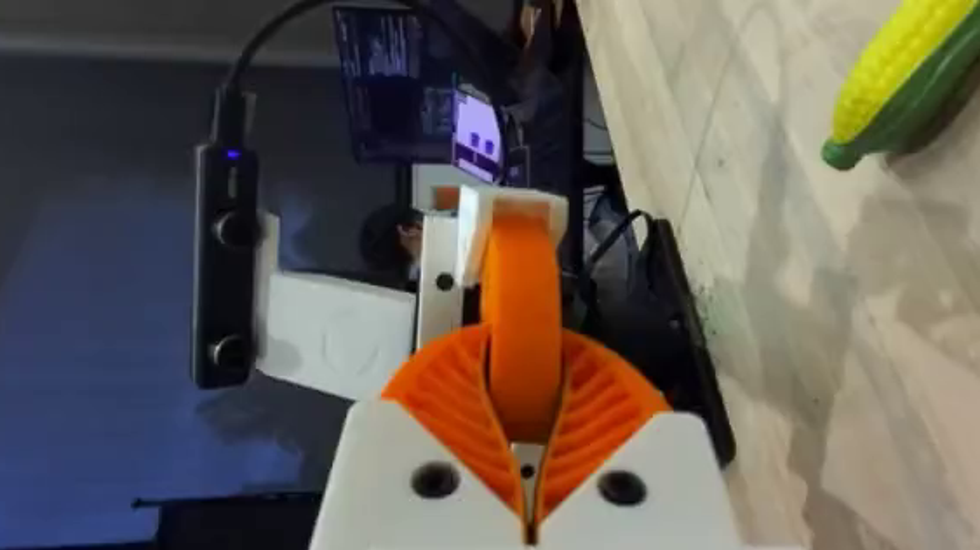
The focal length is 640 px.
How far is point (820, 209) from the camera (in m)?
0.31
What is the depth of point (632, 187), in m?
0.58
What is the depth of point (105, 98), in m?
2.35
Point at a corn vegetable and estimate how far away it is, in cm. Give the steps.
Position in the image: (916, 79)
Edge pixels: (870, 39), (961, 103)
Apparent span = sqrt((961 - 870)^2 + (103 - 39)^2) = 111 px
Physical span ≈ 4.1 cm
Distance = focal length * physical span / apparent span = 640 * 4.1 / 111 = 23.6 cm
